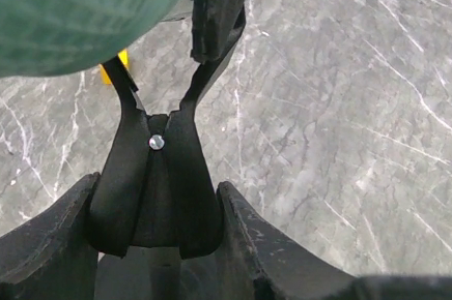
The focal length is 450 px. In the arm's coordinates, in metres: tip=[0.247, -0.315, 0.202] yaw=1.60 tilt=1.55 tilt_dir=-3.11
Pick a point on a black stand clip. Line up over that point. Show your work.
Black stand clip: at (154, 155)
Where the gripper would land: (162, 188)
Offset right in the picture ≈ 0.000 m
Offset up in the picture ≈ -0.008 m (as if seen from straight overhead; perspective puts the point's pixel above the landing spot)
Picture right, in the arm's axes = (cos(yaw), sin(yaw)) = (cos(1.60), sin(1.60)) = (-0.029, 1.000)
Picture up, in the arm's axes = (-sin(yaw), cos(yaw)) = (-1.000, -0.029)
Move = offset right * picture right + offset up * picture up = 0.000 * (-0.029, 1.000) + (-0.008) * (-1.000, -0.029) = (0.008, 0.000) m
Goal = tip + move = (0.247, -0.315) + (0.008, 0.000) = (0.255, -0.315) m
Length of the move = sqrt(0.008^2 + 0.000^2) = 0.008 m
Already lined up (within 0.02 m)? 0.008 < 0.02, so yes
